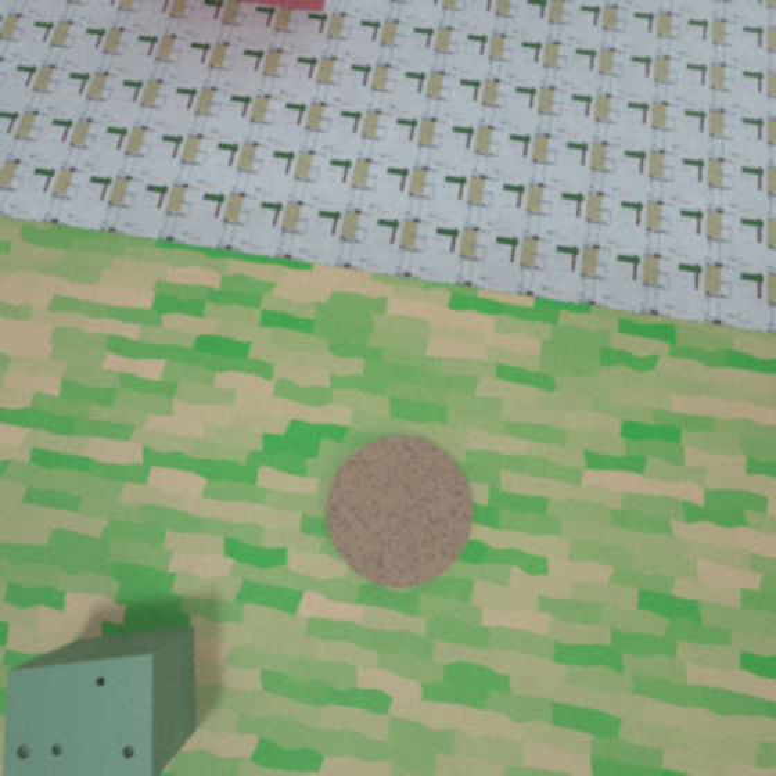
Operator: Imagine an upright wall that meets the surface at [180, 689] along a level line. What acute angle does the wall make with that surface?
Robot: Around 0°
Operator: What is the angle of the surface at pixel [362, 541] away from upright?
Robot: Around 90°
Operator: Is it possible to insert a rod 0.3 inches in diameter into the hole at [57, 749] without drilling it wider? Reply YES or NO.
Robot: NO
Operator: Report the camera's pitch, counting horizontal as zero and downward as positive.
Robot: Around 77°
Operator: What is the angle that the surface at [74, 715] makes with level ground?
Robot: Around 0°
